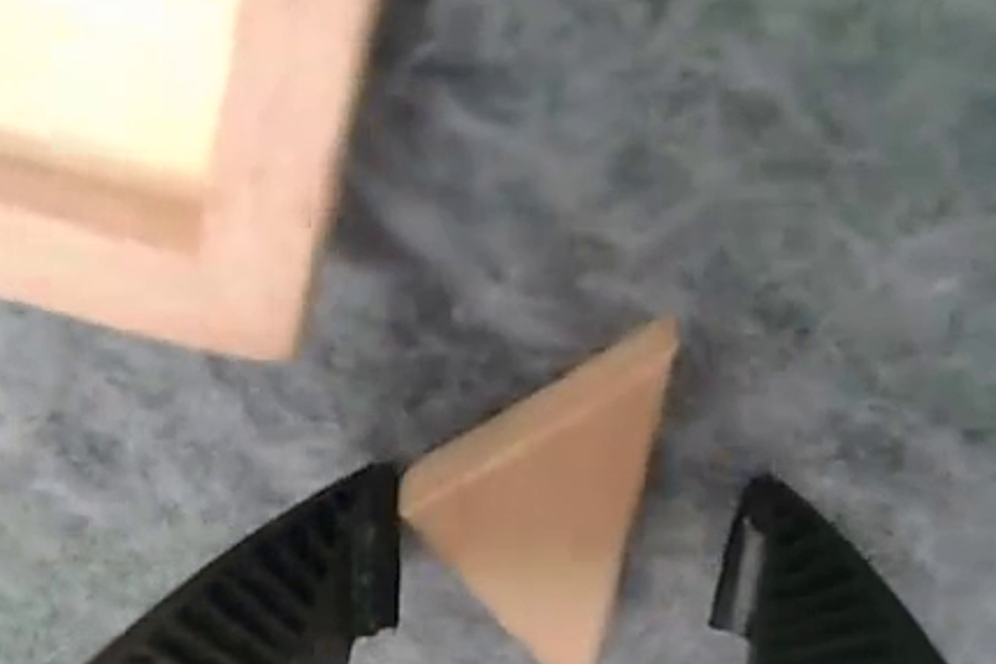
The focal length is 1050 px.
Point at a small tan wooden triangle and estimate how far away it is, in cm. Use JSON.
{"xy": [523, 502], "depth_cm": 11.4}
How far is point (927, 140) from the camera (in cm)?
9.8
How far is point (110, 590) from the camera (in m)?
0.13
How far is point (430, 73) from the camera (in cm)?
9.7
